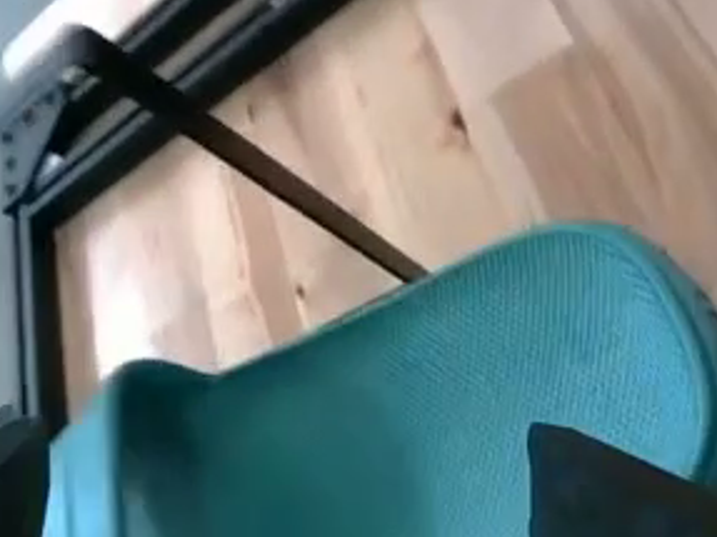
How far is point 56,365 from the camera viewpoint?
1.267 ft

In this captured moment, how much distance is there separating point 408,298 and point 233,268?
163 mm

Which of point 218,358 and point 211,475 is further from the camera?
point 218,358

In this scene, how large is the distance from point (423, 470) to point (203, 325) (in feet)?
0.604

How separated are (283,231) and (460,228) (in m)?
0.081

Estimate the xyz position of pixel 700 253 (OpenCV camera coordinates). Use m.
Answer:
(0.097, -0.004, 0.252)

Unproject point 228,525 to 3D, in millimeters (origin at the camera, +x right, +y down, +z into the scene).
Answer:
(-35, 70, 213)

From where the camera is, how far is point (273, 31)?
14.65 inches

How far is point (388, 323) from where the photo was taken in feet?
0.673

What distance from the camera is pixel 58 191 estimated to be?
1.383 feet

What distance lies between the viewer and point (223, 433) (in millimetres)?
224

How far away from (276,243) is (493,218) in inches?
3.78

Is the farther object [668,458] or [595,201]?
[595,201]

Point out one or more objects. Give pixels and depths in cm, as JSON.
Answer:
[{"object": "teal slide", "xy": [425, 465], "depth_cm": 18.7}]

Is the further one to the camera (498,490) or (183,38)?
(183,38)

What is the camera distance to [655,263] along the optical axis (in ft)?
0.564

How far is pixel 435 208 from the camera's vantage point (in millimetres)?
307

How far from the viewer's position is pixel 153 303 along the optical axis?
373 millimetres
